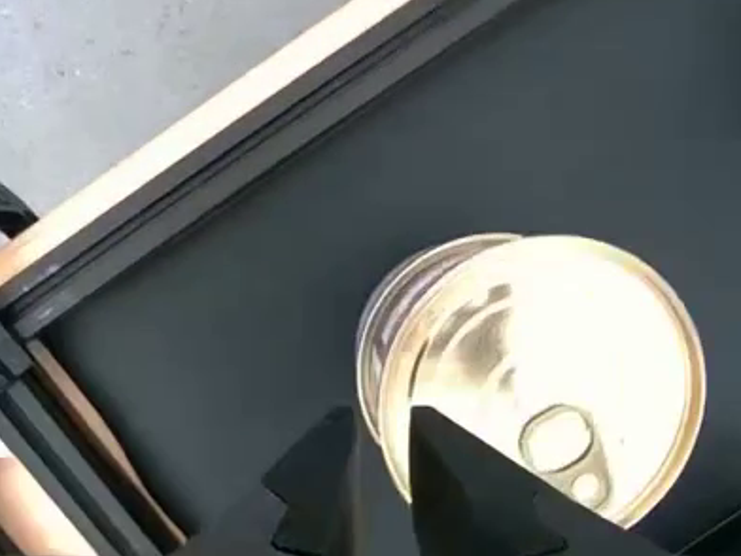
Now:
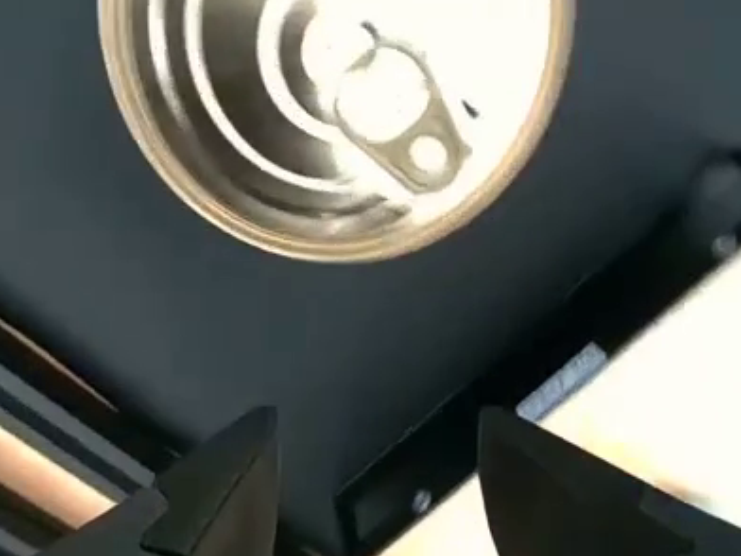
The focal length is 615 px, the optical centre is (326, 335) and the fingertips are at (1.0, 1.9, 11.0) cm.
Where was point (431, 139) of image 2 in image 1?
[590, 476]
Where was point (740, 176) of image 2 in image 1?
out of view
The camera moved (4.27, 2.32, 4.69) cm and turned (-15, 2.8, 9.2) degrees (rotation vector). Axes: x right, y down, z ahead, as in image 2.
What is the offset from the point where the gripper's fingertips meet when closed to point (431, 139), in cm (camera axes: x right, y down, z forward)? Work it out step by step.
Match in image 1: (590, 476)
Lens distortion: small
Without the rotation = (590, 476) rotated by (15, -2.8, -9.2) degrees = (557, 272)
Shift in y = 272 - 139 = 133 px
Pixels from centre = 272 - 335 = -63 px
Depth = (focal length · move down - pixels from centre · move ahead) / shift = (615 · 2.32 - (-63) · 4.69) / 133 = (1426.8 - (-295.47)) / 133 = 1722.27 / 133 = 12.9 cm
Right of the camera = (x - centre x) · depth / focal length = (431 - 326) · 12.9 / 615 = 2.2 cm
Down from the camera = (y - centre y) · depth / focal length = (139 - 335) · 12.9 / 615 = -4.1 cm
Offset = (right, down, depth) - fingertips = (2.2, -4.1, 12.9) - (1.0, 1.9, 11.0) = (1.2, -6.0, 1.9) cm
Would closing now pinch that exact spot? no
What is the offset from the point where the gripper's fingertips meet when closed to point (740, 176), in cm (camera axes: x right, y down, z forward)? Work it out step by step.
Match in image 1: out of view, so can't triangulate
Depth by eye ≈ 20.9 cm
Right of the camera ≈ 14.2 cm
Down from the camera ≈ -5.5 cm
Offset = (right, down, depth) - fingertips = (14.2, -5.5, 20.9) - (1.0, 1.9, 11.0) = (13.2, -7.4, 9.9) cm
Would closing now pinch that exact spot? no
